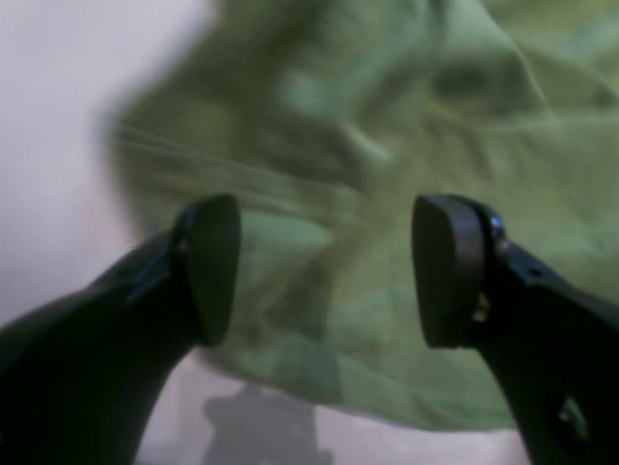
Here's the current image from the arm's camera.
1. How far is the point at 381,336 from where the picture was taken? Reply in plain English.
As far as I can tell, the point at 381,336 is 0.176 m from the camera.
2. Can you tell how far the point at 517,126 is from the camera? Reply in plain English.
Seen from the camera, the point at 517,126 lies at a depth of 0.200 m.
3. Say the depth of the point at 135,192. Reply in plain English.
The camera sees the point at 135,192 at a depth of 0.148 m.
